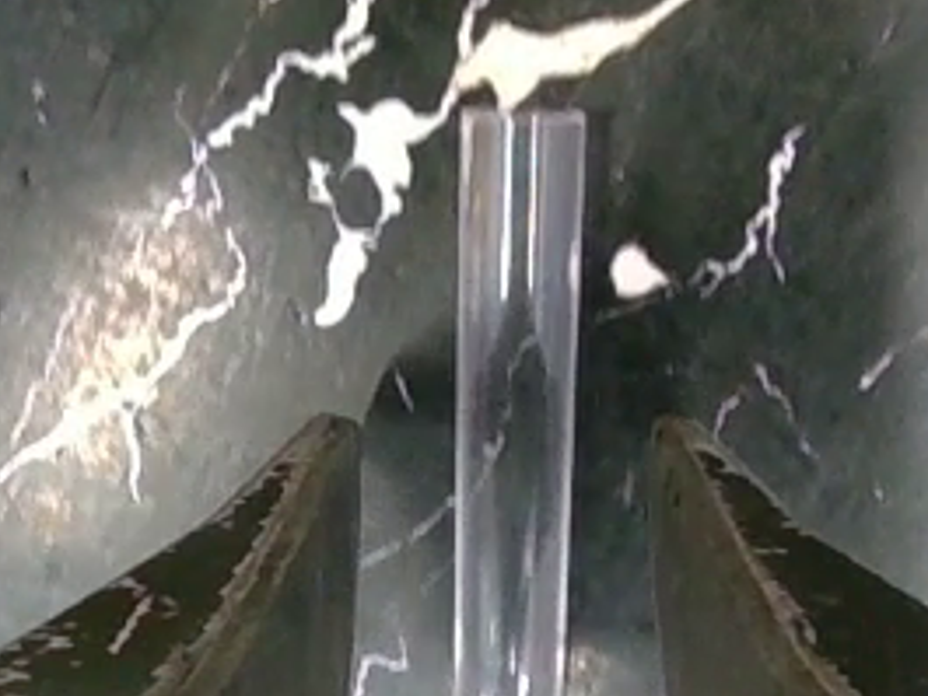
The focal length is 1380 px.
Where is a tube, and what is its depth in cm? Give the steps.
Pixel: (523, 155)
Edges: (458, 443), (573, 445)
Apparent span = √((573 - 458)² + (445 - 443)²) = 115 px
Physical span ≈ 1.3 cm
Distance from the camera = focal length · physical span / apparent span = 1380 · 1.3 / 115 = 15.6 cm
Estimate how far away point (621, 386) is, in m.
0.154
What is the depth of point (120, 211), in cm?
15.7
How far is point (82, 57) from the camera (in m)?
0.154
